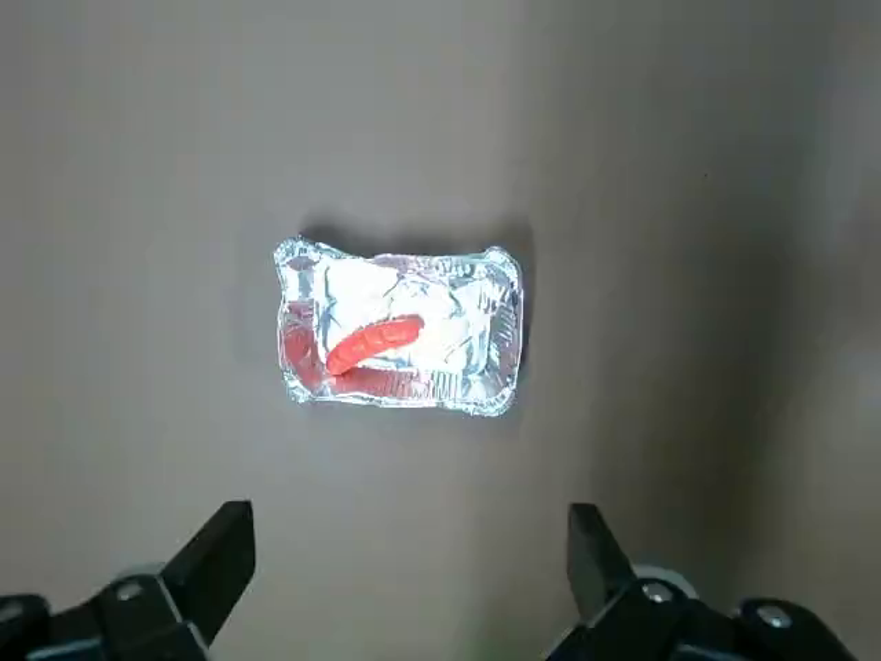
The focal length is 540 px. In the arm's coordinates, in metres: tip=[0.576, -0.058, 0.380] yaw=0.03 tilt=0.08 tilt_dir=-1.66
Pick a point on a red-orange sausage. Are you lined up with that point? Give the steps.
Red-orange sausage: pixel (393, 333)
Going straight down, the gripper lands at: (443, 313)
Gap right in the image: about -0.049 m
Gap up in the image: about -0.019 m
Image right, in the arm's axes = (cos(yaw), sin(yaw)) = (cos(0.03), sin(0.03)) = (1.000, 0.030)
Image up, in the arm's axes = (-sin(yaw), cos(yaw)) = (-0.030, 1.000)
Move = gap right * image right + gap up * image up = -0.049 * (1.000, 0.030) + (-0.019) * (-0.030, 1.000) = (-0.048, -0.020) m
Goal = tip + move = (0.576, -0.058) + (-0.048, -0.020) = (0.528, -0.078) m
Length of the move = sqrt((-0.048)^2 + (-0.020)^2) = 0.052 m
Lined up (within 0.02 m)? 0.052 >= 0.02, so no
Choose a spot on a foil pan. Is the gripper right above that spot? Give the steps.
Foil pan: pixel (460, 365)
Going straight down, the gripper lands at: (443, 313)
Gap right in the image: about 0.016 m
Gap up in the image: about -0.052 m
Image right, in the arm's axes = (cos(yaw), sin(yaw)) = (cos(0.03), sin(0.03)) = (1.000, 0.030)
Image up, in the arm's axes = (-sin(yaw), cos(yaw)) = (-0.030, 1.000)
Move = gap right * image right + gap up * image up = 0.016 * (1.000, 0.030) + (-0.052) * (-0.030, 1.000) = (0.018, -0.052) m
Goal = tip + move = (0.576, -0.058) + (0.018, -0.052) = (0.594, -0.110) m
Length of the move = sqrt(0.018^2 + (-0.052)^2) = 0.055 m
Lined up (within 0.02 m)? 0.055 >= 0.02, so no
